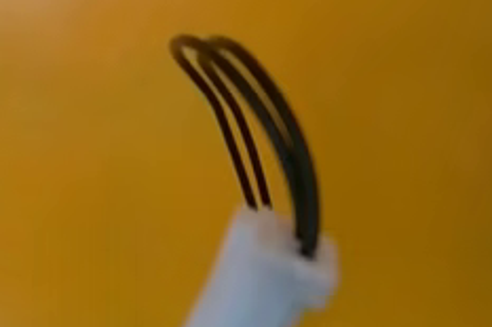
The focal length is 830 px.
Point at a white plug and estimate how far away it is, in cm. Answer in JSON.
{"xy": [258, 283], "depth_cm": 9.7}
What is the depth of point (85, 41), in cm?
9.6
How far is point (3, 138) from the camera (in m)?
0.099
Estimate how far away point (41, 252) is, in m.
0.101
